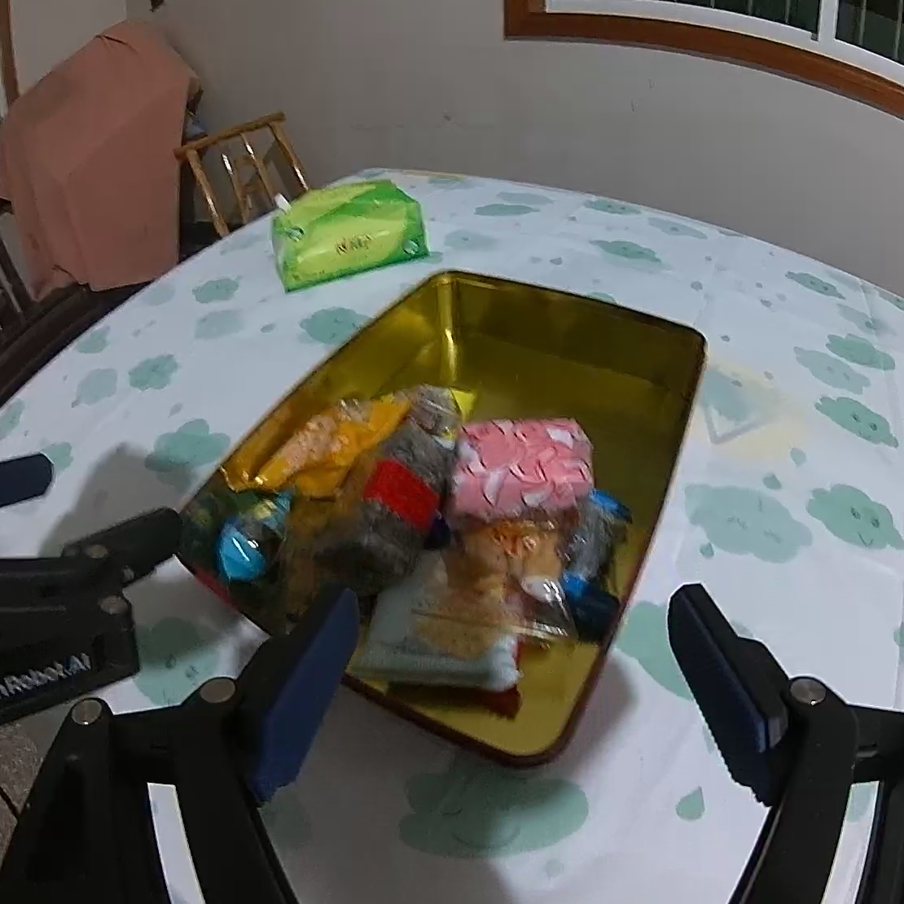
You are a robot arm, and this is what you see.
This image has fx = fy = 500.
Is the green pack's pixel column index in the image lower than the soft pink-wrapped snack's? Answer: Yes
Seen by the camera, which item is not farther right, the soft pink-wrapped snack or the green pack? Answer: The green pack
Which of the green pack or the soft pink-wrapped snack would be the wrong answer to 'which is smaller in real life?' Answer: The green pack
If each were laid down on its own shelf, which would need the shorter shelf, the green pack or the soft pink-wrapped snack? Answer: The soft pink-wrapped snack
